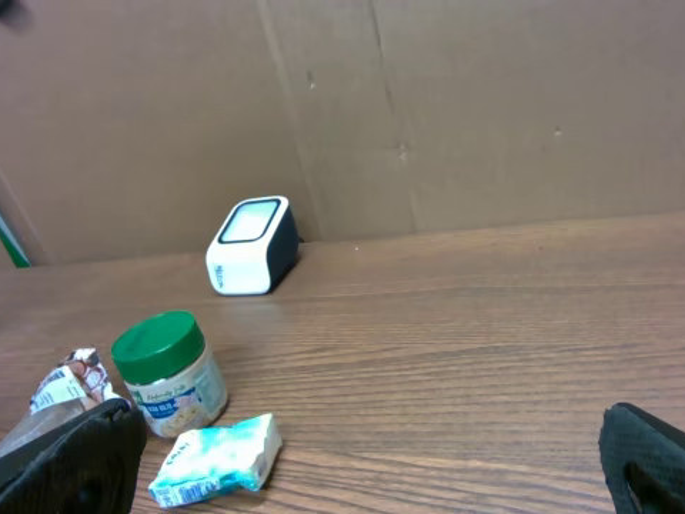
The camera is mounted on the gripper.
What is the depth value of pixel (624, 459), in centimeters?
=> Roughly 8.2 cm
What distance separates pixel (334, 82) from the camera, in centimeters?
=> Roughly 59.5 cm
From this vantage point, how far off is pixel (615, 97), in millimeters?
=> Roughly 490 mm
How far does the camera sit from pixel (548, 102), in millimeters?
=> Roughly 516 mm
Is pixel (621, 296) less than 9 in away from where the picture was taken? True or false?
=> False
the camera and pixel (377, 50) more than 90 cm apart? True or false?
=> False
